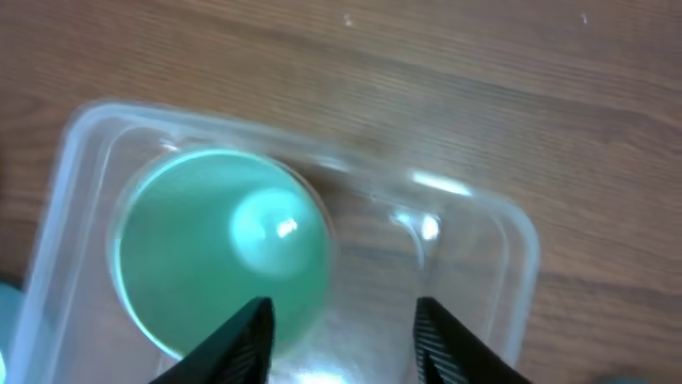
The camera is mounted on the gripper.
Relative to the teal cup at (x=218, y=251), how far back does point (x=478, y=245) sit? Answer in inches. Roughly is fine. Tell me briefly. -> Measured from the camera, point (x=478, y=245) sits behind the teal cup at (x=218, y=251) by 3 inches.
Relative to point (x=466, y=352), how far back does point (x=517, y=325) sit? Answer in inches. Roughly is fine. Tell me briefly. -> Measured from the camera, point (x=517, y=325) sits behind point (x=466, y=352) by 6 inches.
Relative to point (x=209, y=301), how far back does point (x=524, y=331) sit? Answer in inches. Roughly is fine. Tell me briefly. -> Measured from the camera, point (x=524, y=331) sits behind point (x=209, y=301) by 3 inches.
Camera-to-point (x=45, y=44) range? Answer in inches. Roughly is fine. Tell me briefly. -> In this image, the depth of point (x=45, y=44) is roughly 10 inches.
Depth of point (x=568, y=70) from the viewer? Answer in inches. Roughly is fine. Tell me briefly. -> The z-distance from the camera to point (x=568, y=70) is 9 inches.
